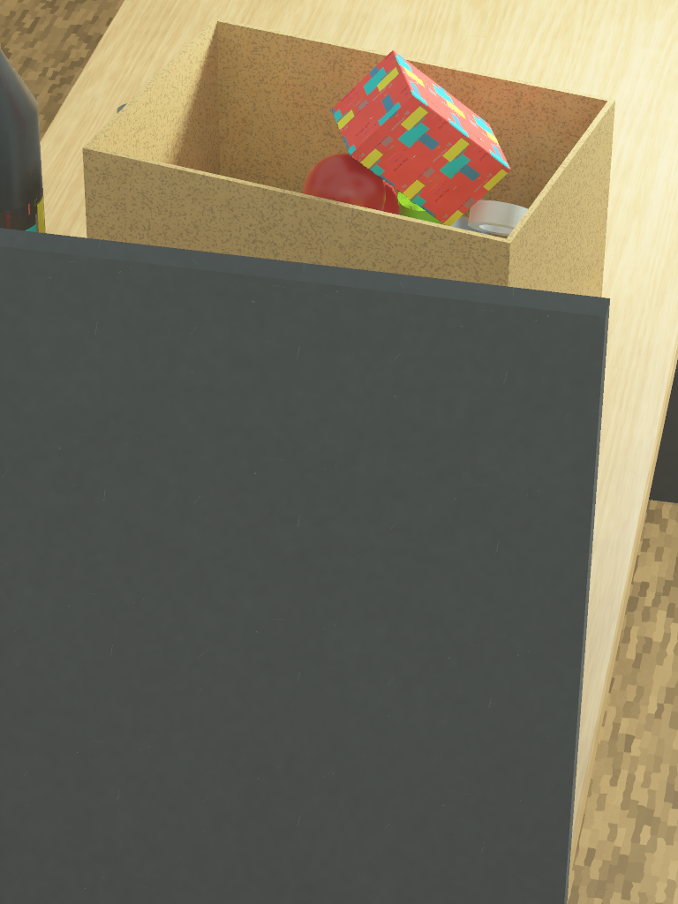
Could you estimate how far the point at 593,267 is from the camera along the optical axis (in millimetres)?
2595

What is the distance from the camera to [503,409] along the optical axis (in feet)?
5.621

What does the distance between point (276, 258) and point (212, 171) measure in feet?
1.001

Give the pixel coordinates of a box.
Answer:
[420, 139]

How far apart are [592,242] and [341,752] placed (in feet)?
2.651

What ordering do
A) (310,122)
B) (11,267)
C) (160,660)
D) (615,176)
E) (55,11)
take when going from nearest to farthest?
(11,267) → (160,660) → (310,122) → (615,176) → (55,11)

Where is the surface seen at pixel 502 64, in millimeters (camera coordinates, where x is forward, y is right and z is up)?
(3051, 170, 402)

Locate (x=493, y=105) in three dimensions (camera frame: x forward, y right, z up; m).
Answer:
(2.576, 0.135, 0.303)

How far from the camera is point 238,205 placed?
2.421m

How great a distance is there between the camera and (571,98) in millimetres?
2541

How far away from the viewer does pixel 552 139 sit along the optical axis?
8.434 feet

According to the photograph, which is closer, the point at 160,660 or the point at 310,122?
the point at 160,660

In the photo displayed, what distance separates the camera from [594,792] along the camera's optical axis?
3.493m

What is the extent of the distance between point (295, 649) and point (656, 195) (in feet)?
3.616

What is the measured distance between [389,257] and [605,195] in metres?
0.274

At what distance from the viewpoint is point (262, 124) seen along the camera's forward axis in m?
2.686

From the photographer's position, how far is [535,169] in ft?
8.511

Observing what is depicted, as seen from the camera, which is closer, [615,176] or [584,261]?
[584,261]
